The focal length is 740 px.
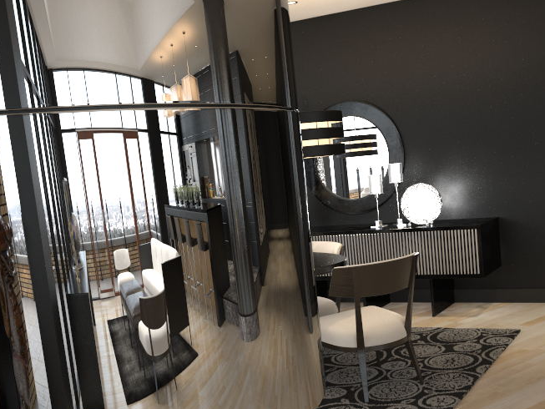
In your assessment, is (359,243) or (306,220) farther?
(359,243)

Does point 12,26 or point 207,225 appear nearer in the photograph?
point 12,26

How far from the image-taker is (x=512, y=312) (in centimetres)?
595

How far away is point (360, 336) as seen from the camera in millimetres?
4102

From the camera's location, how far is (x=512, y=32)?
20.2ft

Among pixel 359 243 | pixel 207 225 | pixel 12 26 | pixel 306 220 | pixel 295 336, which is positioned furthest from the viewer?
pixel 359 243

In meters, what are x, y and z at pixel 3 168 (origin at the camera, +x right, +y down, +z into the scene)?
(-0.36, -0.05, 1.04)

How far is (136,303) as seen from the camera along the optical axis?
3.64ft

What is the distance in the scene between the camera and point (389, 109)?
267 inches

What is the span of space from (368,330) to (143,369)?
3.18 metres

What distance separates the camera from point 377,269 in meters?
4.05

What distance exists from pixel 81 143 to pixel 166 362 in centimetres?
35

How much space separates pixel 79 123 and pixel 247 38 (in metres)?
0.36

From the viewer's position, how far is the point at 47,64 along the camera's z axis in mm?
1056

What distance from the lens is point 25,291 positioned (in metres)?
1.05

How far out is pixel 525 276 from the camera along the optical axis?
627cm

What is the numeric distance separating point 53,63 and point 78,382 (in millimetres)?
450

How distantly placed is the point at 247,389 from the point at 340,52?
19.8 feet

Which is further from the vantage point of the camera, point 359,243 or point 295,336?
point 359,243

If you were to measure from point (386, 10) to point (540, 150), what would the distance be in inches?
73.5

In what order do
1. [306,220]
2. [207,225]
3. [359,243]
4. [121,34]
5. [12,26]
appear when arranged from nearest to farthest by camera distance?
[12,26], [121,34], [207,225], [306,220], [359,243]

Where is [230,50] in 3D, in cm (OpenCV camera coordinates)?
(-7, -25, 125)

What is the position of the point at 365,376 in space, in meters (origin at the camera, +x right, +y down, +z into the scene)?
(0.53, 0.98, 4.09)
